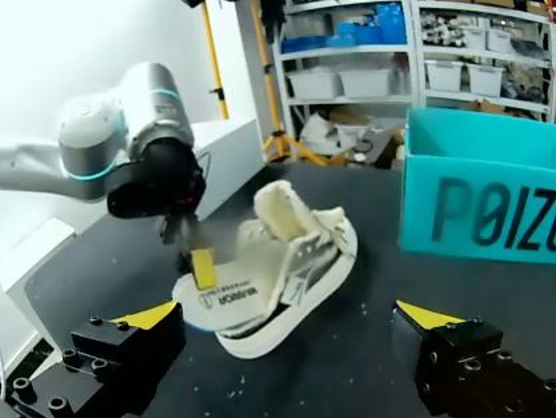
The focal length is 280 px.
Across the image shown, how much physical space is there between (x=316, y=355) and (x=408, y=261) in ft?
0.644

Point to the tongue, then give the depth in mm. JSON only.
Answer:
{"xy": [282, 209], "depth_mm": 348}

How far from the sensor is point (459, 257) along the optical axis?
1.164 ft

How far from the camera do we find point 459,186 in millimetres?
307

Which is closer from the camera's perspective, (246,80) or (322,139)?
(246,80)

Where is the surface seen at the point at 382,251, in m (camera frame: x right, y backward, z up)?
(0.159, -0.408, -0.065)

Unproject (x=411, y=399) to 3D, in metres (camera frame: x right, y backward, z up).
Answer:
(0.130, -0.209, -0.190)

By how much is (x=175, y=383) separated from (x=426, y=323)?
30.4 centimetres

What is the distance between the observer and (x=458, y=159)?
0.292 metres

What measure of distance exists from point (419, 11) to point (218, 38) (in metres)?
1.653

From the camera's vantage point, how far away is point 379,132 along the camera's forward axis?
2019 mm

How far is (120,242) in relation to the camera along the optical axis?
569 millimetres

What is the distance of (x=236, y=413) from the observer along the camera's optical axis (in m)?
0.235

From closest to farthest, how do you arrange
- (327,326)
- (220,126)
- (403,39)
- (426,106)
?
(327,326) → (220,126) → (403,39) → (426,106)

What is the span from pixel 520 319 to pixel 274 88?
8.226 feet

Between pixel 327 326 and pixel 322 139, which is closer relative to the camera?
pixel 327 326

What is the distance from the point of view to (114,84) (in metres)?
1.437

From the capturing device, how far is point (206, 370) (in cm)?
28.5
